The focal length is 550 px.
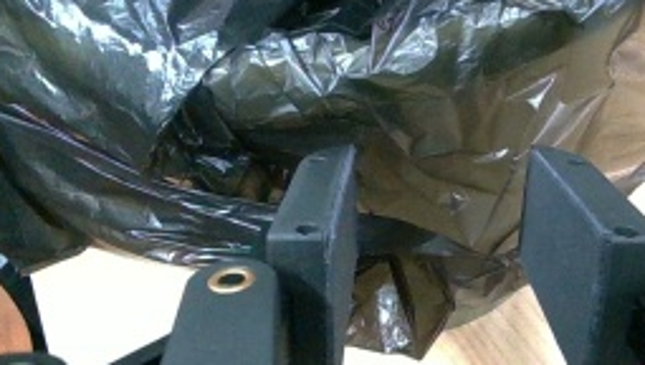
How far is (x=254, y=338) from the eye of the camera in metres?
0.061

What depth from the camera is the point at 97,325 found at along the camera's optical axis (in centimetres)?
31.0

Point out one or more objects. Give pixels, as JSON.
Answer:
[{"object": "bag", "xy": [408, 282]}]

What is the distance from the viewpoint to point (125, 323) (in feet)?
1.008

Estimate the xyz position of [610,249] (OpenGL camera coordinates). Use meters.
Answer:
(0.039, -0.009, -0.071)

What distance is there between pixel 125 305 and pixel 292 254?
26.7cm

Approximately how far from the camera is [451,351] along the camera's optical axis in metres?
0.255

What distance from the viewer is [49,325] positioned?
0.318m

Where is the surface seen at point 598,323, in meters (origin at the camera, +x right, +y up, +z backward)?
(0.040, -0.020, -0.075)

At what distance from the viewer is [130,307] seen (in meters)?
0.312

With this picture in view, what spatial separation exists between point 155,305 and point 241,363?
0.879 feet

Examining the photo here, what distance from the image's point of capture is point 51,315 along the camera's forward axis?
32.2 centimetres

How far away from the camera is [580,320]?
79mm
